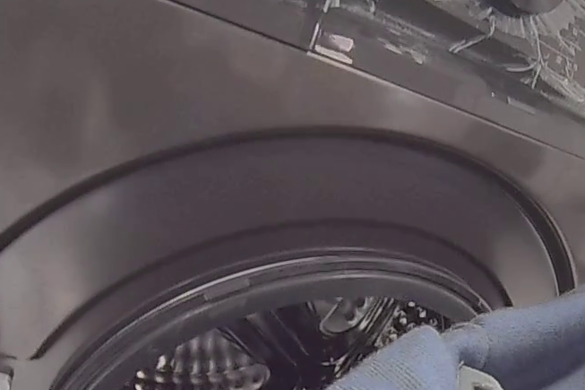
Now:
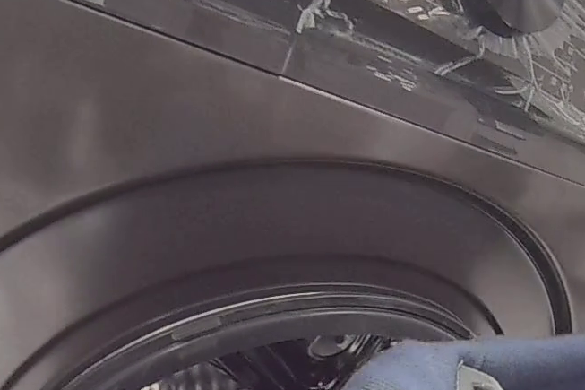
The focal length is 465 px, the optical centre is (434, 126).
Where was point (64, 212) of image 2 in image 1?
[105, 178]
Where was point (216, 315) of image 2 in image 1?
[245, 276]
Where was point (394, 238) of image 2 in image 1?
[409, 206]
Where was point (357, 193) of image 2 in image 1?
[375, 162]
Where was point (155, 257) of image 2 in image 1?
[188, 221]
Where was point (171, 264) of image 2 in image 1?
[202, 228]
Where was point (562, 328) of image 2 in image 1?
[564, 289]
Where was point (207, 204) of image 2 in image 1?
[237, 171]
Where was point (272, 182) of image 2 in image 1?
[298, 151]
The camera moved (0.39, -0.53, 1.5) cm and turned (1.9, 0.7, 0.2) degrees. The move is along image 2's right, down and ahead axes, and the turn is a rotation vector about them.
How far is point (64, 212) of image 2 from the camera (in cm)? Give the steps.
In image 1: (105, 178)
Lens distortion: too large to triangulate
Estimated depth ≈ 13.7 cm
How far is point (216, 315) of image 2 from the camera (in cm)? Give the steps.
In image 1: (245, 276)
Lens distortion: too large to triangulate
Estimated depth ≈ 17.8 cm
